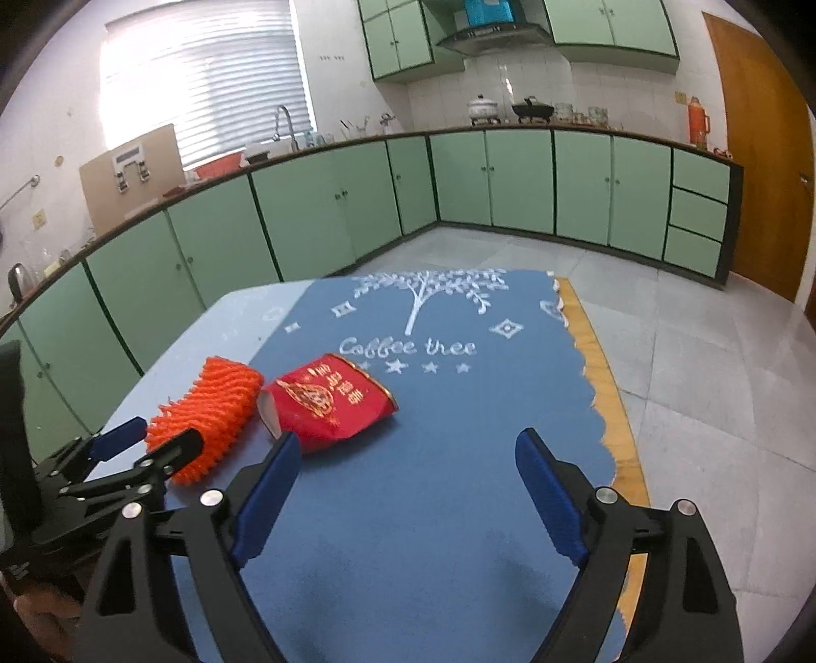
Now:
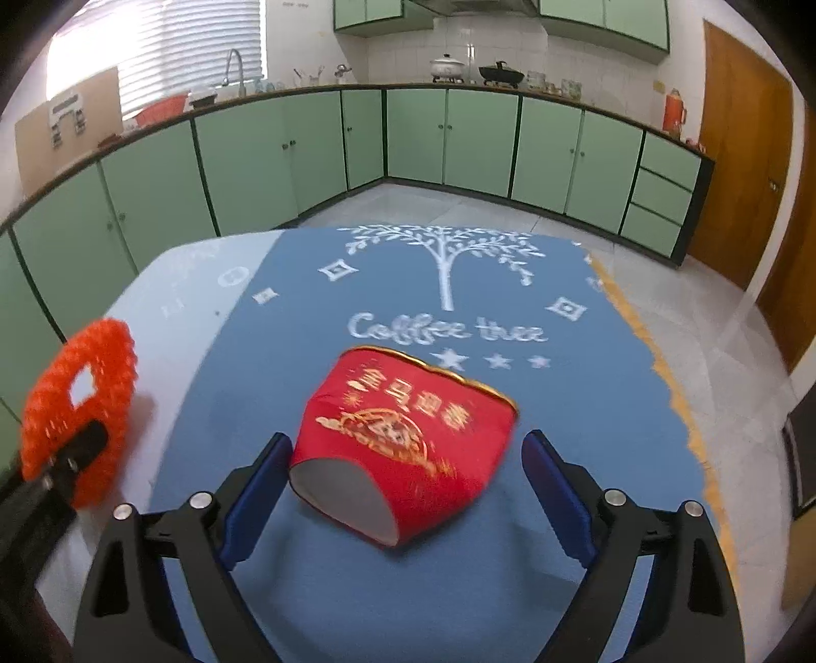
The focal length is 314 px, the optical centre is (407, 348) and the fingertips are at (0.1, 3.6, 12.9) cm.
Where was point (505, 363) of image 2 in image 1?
[435, 369]
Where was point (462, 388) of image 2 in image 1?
[366, 381]
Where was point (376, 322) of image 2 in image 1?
[357, 343]
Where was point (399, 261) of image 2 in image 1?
[387, 301]
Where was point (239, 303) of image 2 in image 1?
[275, 332]
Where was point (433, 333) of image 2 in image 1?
[390, 350]
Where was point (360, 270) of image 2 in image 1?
[358, 309]
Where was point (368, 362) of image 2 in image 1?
[325, 361]
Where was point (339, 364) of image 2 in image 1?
[311, 362]
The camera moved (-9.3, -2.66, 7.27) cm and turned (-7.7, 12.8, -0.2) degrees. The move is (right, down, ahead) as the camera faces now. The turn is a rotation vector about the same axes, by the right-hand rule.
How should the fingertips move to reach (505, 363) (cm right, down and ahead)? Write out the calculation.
Match in image 1: (435, 369)
Lens distortion: small
With the camera's turn undone = (435, 369) rotated by (7.7, -12.8, 0.2) degrees = (364, 327)
Shift in x = 364 - 505 = -141 px
Pixels from centre = 364 - 407 = -43 px
Depth = (focal length * move right - pixels from centre * move ahead) / shift = (314 * (-9.3) - (-43) * 7.27) / (-141) = (-2920.2 - (-312.61)) / (-141) = -2607.59 / (-141) = 18.5 cm
Right of the camera ~ 6.0 cm
Down from the camera ~ 0.9 cm
Offset = (right, down, depth) - fingertips = (6.0, 0.9, 18.5) - (0.1, 3.6, 12.9) = (5.9, -2.7, 5.6) cm
Between the fingers? no
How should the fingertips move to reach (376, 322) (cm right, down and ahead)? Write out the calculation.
Match in image 1: (357, 343)
Lens distortion: small
With the camera's turn undone = (357, 343) rotated by (7.7, -12.8, 0.2) degrees = (280, 298)
Shift in x = 280 - 376 = -96 px
Pixels from centre = 280 - 407 = -127 px
Depth = (focal length * move right - pixels from centre * move ahead) / shift = (314 * (-9.3) - (-127) * 7.27) / (-96) = (-2920.2 - (-923.29)) / (-96) = -1996.91 / (-96) = 20.8 cm
Right of the camera = (x - centre x) * depth / focal length = (376 - 407) * 20.8 / 314 = -2.1 cm
Down from the camera = (y - centre y) * depth / focal length = (322 - 348) * 20.8 / 314 = -1.7 cm
Offset = (right, down, depth) - fingertips = (-2.1, -1.7, 20.8) - (0.1, 3.6, 12.9) = (-2.2, -5.3, 7.9) cm
Between the fingers? no
